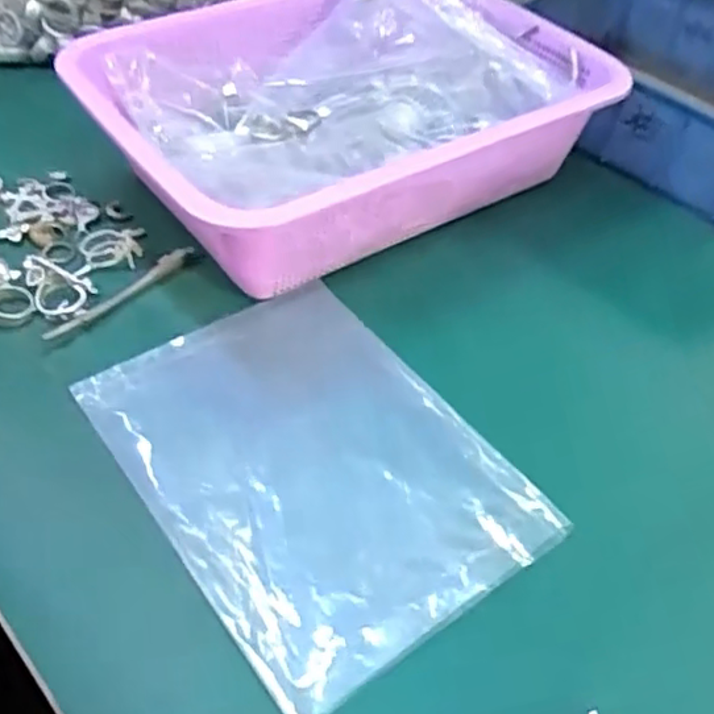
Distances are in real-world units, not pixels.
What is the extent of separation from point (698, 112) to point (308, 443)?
0.320m

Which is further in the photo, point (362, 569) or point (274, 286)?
point (274, 286)

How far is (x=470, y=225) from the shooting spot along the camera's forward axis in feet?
1.648

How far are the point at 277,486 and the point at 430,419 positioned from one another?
82 mm

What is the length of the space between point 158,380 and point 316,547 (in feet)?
0.409

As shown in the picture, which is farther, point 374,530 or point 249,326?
point 249,326

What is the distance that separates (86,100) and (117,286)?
10.1cm

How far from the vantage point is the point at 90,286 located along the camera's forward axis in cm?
43.9

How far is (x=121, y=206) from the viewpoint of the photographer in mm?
487

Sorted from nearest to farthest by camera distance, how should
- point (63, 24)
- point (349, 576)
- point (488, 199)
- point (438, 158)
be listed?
point (349, 576), point (438, 158), point (488, 199), point (63, 24)

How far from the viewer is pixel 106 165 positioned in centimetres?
51.8

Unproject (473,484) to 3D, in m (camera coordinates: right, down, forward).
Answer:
(0.053, 0.058, 0.357)

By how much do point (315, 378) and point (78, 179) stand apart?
23.5 centimetres

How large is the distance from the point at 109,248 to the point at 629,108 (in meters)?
0.341

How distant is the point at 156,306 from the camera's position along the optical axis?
43.6 centimetres

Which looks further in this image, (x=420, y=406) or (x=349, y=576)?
(x=420, y=406)

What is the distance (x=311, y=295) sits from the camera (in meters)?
0.445

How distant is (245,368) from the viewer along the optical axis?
401 millimetres

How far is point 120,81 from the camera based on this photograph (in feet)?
1.584

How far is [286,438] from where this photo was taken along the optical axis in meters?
0.375

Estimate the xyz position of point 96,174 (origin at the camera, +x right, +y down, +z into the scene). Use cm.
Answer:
(-16.8, -11.8, 50.9)

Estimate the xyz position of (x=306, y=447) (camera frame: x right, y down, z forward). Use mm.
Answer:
(-24, 43, 371)

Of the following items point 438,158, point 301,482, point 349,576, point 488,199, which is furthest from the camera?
point 488,199
